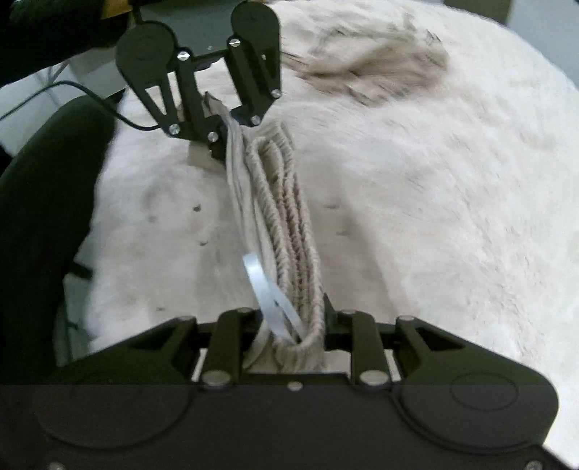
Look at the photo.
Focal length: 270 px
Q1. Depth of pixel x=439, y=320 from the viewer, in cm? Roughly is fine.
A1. Roughly 22 centimeters.

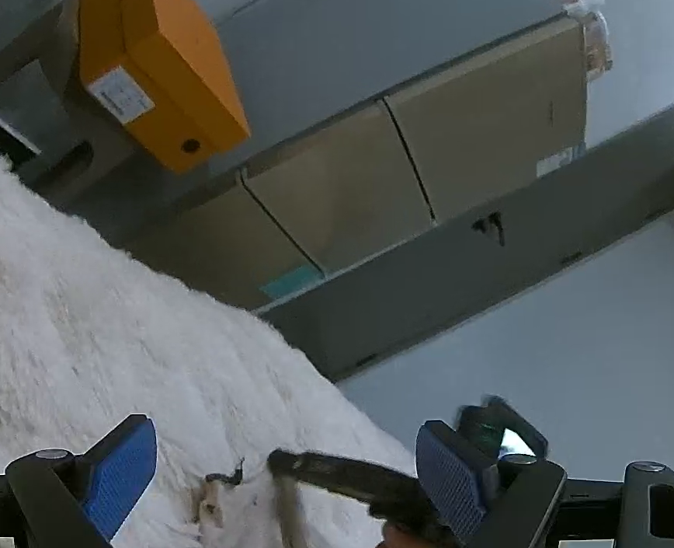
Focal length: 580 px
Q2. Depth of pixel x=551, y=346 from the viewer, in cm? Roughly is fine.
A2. Roughly 245 centimeters.

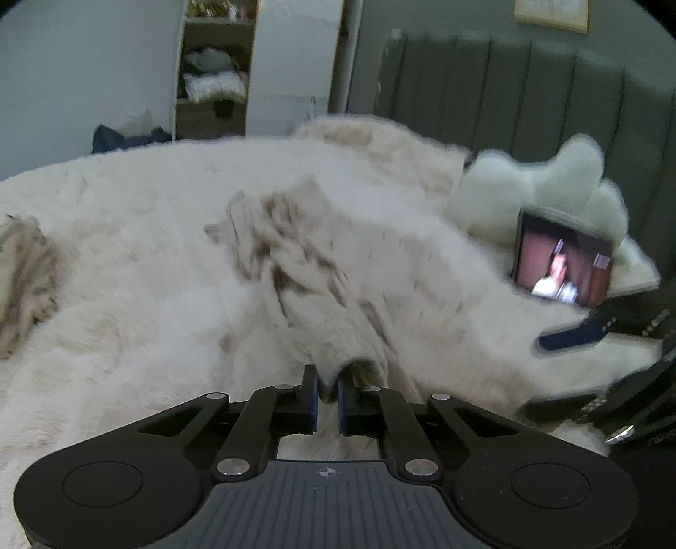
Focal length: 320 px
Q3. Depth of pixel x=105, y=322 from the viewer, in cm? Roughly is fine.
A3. Roughly 26 centimeters.

